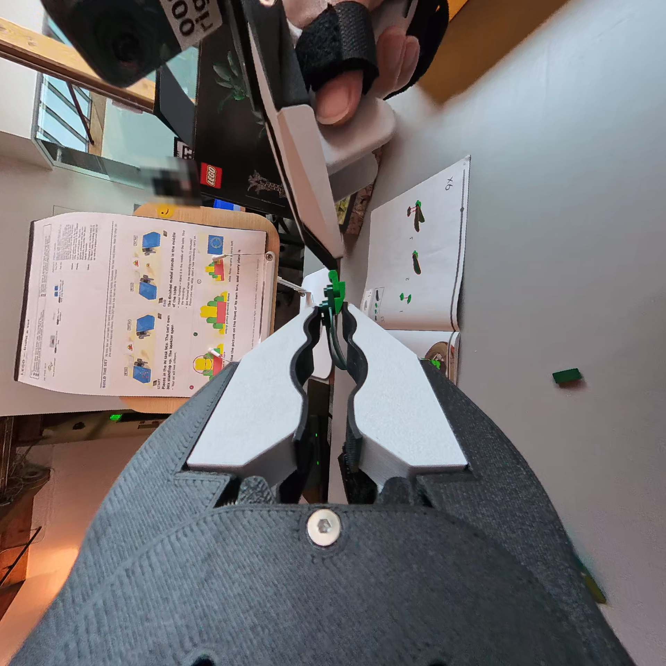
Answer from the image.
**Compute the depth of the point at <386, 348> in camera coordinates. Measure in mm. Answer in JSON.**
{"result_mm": 102}

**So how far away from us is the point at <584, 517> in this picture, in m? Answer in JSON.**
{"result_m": 0.203}

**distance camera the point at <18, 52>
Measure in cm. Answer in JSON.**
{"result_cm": 201.8}

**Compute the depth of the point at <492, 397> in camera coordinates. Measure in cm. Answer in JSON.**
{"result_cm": 26.7}

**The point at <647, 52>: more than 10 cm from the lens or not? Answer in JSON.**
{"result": true}

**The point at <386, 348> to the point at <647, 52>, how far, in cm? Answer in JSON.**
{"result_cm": 29.2}

